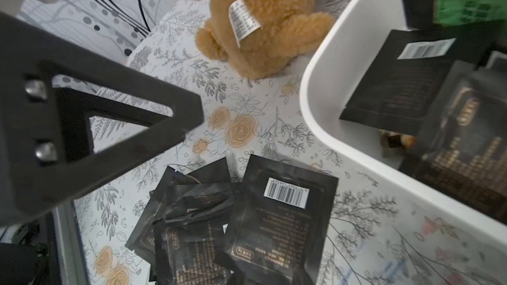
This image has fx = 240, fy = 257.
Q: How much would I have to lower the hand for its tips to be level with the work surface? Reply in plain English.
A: I'd estimate 95 millimetres.
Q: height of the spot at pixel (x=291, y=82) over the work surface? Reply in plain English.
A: It's 0 millimetres up.
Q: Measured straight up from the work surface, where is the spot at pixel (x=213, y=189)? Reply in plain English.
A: It's 21 millimetres up.
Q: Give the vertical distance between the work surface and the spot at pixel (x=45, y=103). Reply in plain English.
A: It's 163 millimetres up.
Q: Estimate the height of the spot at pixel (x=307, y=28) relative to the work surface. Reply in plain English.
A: It's 61 millimetres up.
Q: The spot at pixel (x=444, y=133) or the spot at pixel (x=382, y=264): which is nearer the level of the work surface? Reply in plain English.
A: It's the spot at pixel (x=382, y=264).
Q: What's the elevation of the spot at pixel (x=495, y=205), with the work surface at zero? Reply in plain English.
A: It's 25 millimetres up.
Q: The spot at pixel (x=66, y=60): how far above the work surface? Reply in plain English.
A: It's 165 millimetres up.
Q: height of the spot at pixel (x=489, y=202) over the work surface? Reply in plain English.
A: It's 25 millimetres up.
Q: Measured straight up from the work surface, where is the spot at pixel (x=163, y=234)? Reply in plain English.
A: It's 36 millimetres up.
